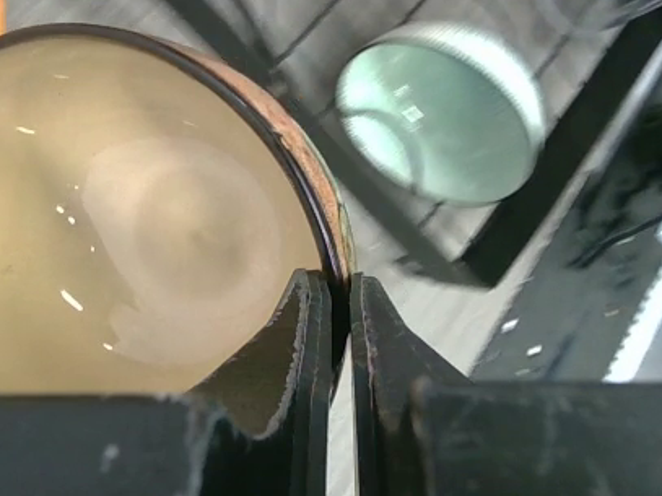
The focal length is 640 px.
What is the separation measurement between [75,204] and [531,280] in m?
0.33

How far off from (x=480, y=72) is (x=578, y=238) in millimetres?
214

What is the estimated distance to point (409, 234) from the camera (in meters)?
0.34

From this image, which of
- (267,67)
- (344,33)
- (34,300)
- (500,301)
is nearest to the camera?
(34,300)

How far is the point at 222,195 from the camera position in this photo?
0.19 metres

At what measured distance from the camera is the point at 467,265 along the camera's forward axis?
364 millimetres

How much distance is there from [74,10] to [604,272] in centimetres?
38.8

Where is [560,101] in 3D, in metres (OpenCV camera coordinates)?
(0.157, -0.100, 0.425)

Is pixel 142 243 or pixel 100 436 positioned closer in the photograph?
pixel 100 436

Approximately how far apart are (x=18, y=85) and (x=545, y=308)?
0.38 metres

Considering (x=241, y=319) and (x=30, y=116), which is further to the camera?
(x=241, y=319)

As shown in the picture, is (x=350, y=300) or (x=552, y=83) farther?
(x=552, y=83)

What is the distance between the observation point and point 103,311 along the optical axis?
0.658 feet

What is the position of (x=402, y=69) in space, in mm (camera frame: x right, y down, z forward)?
(38, -94, 328)

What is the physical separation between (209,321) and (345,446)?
0.22 meters

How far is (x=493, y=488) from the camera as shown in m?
0.03

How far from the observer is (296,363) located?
9.1 centimetres

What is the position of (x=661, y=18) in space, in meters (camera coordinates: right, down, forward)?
(0.223, -0.155, 0.412)

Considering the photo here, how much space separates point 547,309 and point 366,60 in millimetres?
228

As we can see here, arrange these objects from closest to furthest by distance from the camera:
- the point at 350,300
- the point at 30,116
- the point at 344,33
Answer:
1. the point at 350,300
2. the point at 30,116
3. the point at 344,33

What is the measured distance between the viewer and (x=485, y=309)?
427 millimetres

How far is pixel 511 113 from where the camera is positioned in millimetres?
297

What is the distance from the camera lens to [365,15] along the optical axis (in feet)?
1.24
